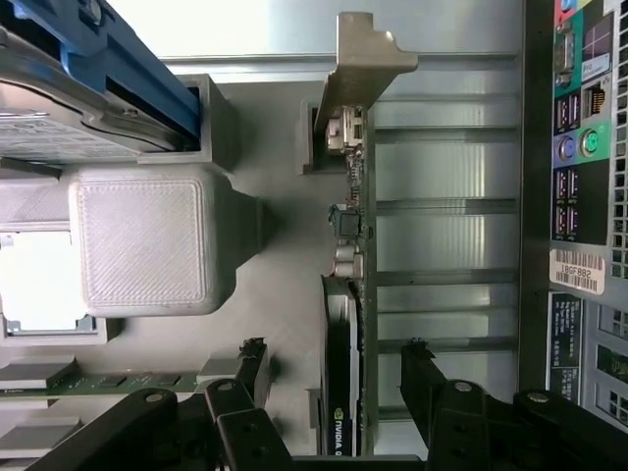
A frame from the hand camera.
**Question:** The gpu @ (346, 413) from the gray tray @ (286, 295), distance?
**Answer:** I get 8 cm.

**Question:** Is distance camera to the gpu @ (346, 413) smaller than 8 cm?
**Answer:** Nope.

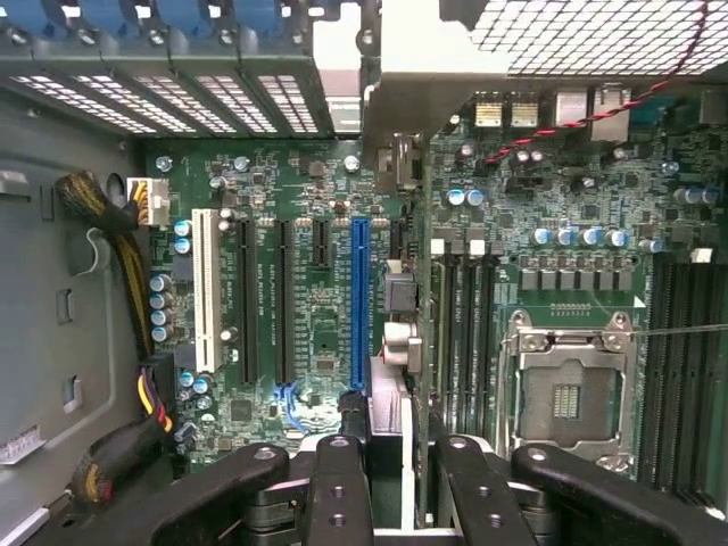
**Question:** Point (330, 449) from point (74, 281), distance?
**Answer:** I get 15 cm.

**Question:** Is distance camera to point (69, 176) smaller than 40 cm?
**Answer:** Yep.

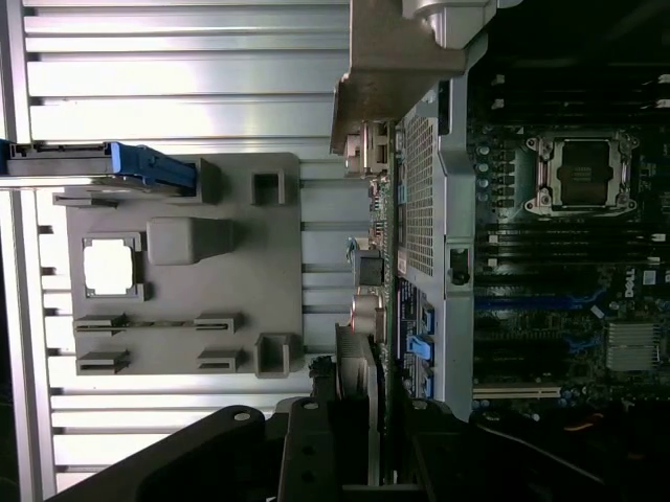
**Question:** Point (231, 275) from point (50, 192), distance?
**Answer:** I get 19 cm.

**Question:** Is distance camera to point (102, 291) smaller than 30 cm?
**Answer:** Nope.

